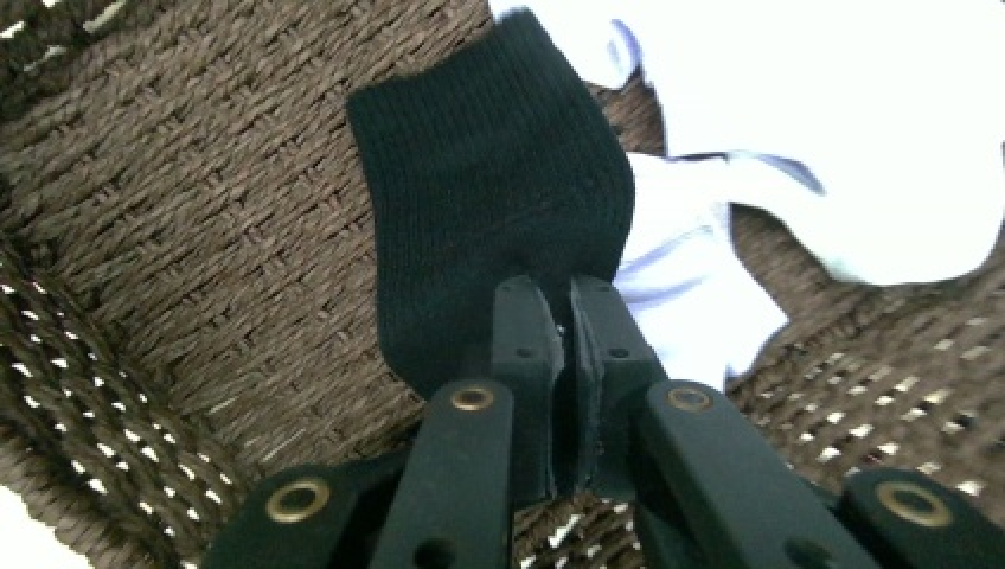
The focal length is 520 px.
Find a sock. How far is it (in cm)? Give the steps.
Pixel: (496, 169)
Edge pixels: (378, 252), (613, 134)
Size in the image = √((613 - 378)² + (252 - 134)²) = 263 px
True size ≈ 8.5 cm
Depth = focal length · true size / size in the image = 520 · 8.5 / 263 = 16.8 cm
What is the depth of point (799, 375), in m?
0.191
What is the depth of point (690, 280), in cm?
18.1
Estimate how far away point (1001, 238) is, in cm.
18.2
